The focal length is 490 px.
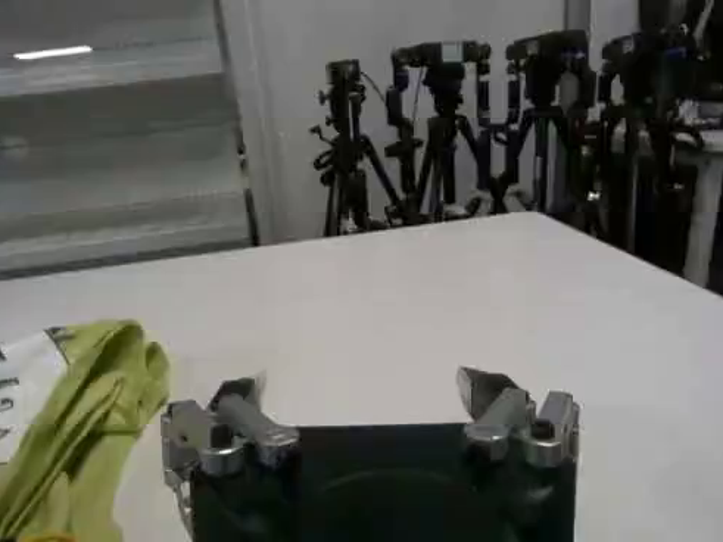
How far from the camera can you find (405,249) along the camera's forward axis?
0.64 meters

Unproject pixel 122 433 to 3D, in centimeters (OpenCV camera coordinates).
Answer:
(-16.2, 11.0, 32.4)

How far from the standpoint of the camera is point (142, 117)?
1377 mm

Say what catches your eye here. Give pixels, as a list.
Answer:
- shirt (40, 426)

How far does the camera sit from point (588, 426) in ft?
0.95

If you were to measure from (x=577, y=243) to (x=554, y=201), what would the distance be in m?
0.78

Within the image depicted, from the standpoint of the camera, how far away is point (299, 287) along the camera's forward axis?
55.2 centimetres

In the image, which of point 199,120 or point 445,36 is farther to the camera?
point 445,36

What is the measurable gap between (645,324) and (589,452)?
173 millimetres

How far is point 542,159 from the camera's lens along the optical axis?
1.30 meters

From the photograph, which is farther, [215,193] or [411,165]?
[215,193]

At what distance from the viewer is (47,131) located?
4.448ft

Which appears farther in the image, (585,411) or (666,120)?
(666,120)

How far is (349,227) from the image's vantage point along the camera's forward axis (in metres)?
1.22

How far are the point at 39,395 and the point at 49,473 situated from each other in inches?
2.14

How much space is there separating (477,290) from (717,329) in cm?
19.9

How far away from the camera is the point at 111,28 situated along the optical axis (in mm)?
1346

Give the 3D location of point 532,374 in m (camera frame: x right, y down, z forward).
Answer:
(0.121, 0.074, 0.346)
